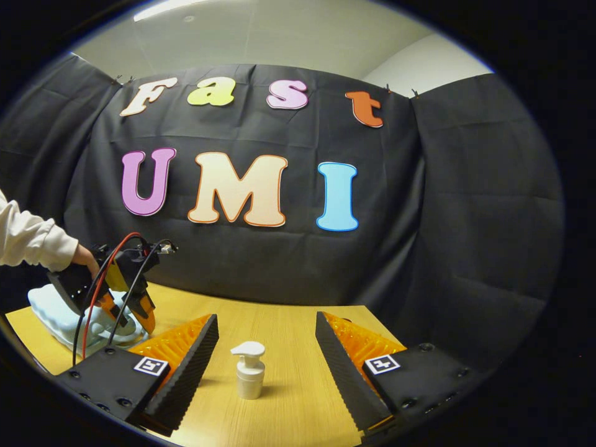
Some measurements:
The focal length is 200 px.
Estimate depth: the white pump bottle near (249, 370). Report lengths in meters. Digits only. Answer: 0.221
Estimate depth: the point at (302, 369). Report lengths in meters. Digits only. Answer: 0.371
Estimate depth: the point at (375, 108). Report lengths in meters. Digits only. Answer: 0.903
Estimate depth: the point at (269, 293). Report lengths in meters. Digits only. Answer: 0.748
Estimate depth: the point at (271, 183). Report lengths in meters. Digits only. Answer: 0.740
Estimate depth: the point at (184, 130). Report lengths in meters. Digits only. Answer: 0.668
